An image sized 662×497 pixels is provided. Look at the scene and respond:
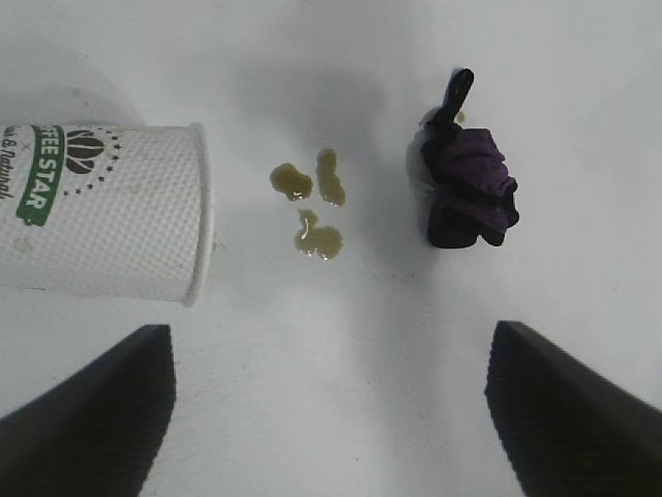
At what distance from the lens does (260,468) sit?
332mm

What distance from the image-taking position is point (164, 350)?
0.382 feet

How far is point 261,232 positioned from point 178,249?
11.7cm

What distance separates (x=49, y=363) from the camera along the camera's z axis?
0.269m

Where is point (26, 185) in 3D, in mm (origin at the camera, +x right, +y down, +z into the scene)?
(-111, -17, 192)

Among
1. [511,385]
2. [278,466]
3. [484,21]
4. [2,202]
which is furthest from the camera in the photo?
[484,21]

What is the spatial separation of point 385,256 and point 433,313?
0.065 metres

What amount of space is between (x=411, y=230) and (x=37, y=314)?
0.797ft

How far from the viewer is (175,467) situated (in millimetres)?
314

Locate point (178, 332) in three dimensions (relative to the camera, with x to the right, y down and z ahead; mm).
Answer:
(-90, 56, 304)

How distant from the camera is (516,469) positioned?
0.112 meters

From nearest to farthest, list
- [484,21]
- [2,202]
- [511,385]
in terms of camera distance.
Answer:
[511,385], [2,202], [484,21]

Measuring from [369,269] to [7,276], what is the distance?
221 millimetres

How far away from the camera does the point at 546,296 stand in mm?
490

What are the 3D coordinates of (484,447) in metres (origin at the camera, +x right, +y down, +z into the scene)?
(0.119, 0.173, 0.436)

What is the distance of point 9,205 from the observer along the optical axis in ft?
0.627

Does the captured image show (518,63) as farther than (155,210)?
Yes

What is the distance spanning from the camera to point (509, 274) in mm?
460

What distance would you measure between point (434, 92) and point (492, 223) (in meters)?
0.110

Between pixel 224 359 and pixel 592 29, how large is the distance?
18.71 inches

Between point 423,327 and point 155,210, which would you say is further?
point 423,327

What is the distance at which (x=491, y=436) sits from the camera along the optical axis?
0.441 m

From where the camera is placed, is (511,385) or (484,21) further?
(484,21)
